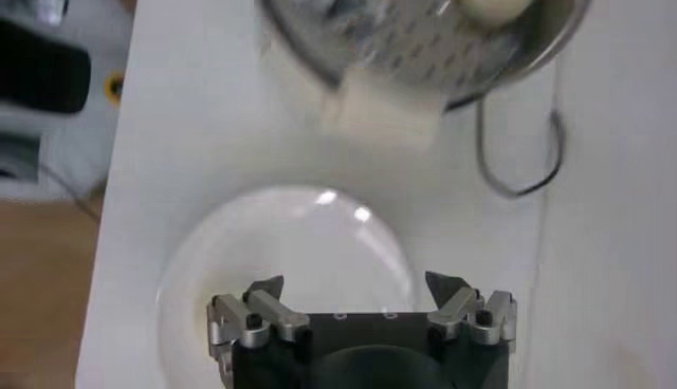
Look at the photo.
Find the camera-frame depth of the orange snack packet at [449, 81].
can't see any orange snack packet
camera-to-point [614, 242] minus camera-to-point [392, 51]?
0.238 m
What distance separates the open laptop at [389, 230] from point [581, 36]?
not in view
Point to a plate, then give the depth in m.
[213, 285], 0.415 m
